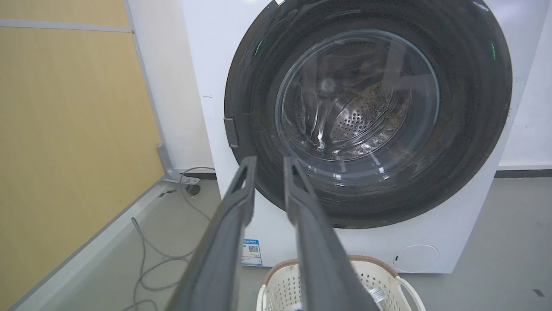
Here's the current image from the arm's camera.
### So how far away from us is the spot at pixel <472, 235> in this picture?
0.678 m

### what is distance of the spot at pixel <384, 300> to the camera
0.443 m

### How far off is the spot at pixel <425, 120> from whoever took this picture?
0.403 m

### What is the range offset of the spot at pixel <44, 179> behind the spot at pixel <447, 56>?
0.278 m

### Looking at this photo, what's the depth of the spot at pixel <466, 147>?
0.361 m

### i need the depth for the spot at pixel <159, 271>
0.684 m

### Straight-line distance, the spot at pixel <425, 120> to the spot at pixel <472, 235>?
0.579 m

